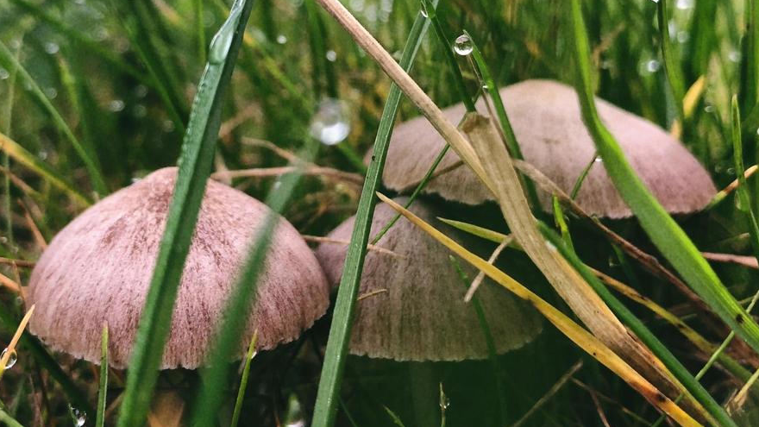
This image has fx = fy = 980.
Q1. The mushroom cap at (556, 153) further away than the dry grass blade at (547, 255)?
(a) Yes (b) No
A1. (a) Yes

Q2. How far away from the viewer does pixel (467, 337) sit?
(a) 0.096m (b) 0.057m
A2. (a) 0.096m

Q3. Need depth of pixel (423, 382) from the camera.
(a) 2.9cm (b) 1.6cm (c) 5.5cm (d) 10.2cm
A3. (d) 10.2cm

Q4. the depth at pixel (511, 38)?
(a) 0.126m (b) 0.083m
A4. (a) 0.126m

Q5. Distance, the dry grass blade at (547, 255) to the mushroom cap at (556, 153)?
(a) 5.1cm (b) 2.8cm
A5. (b) 2.8cm

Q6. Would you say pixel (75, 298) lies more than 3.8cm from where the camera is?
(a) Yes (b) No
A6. (a) Yes

